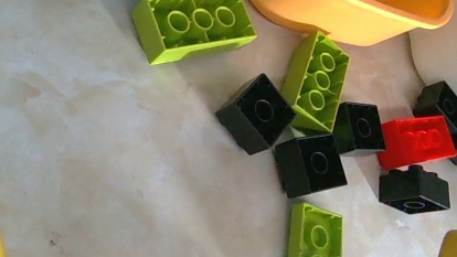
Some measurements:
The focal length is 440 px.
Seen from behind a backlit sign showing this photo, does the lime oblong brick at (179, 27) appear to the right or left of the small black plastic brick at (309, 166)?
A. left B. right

B

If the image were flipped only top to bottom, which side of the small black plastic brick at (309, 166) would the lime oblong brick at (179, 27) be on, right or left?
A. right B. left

B

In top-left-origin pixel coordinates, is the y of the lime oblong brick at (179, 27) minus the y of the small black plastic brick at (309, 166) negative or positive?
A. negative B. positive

A

